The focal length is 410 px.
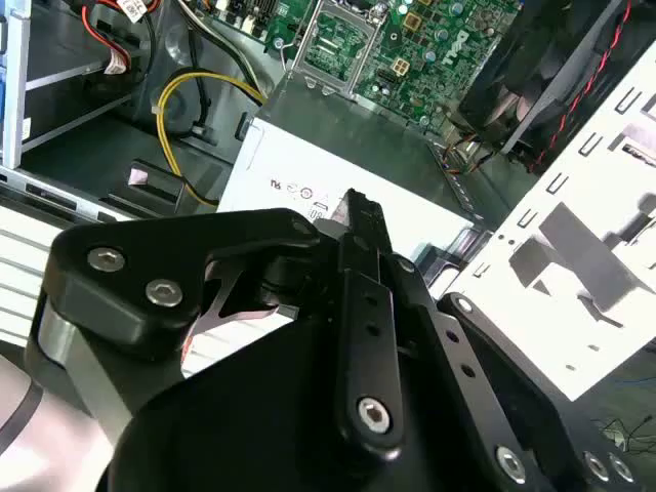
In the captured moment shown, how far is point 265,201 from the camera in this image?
0.735 feet

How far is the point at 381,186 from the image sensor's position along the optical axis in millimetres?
217

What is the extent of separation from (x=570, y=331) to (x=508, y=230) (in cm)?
34.8

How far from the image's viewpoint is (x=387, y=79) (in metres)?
0.318

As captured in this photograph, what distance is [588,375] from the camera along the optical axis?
20.39 inches

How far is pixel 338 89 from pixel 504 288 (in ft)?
0.934

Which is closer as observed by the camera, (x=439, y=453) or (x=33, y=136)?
(x=439, y=453)

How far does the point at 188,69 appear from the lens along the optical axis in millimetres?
278

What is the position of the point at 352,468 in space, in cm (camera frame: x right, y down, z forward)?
(0.4, 3.4, 6.1)

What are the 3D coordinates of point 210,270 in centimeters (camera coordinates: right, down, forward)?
(-2.6, 0.6, 9.0)

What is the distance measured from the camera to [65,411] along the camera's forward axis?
39.3 centimetres

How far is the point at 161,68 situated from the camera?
1.079ft

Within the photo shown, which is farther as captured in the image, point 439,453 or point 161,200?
point 161,200

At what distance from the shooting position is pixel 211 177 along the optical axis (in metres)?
0.337

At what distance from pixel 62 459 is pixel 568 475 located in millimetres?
456

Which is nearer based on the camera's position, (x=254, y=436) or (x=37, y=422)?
(x=254, y=436)

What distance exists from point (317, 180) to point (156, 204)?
0.093 m

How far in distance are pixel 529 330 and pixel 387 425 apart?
48.2cm

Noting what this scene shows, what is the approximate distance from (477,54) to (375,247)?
25.5 centimetres

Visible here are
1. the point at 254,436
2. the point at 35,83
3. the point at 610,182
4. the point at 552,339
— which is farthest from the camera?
the point at 552,339

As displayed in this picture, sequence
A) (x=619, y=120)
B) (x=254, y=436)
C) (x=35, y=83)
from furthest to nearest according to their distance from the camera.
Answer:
(x=35, y=83), (x=619, y=120), (x=254, y=436)

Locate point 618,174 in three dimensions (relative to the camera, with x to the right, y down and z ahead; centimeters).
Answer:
(26.6, -6.3, 36.6)

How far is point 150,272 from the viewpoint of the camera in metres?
0.077
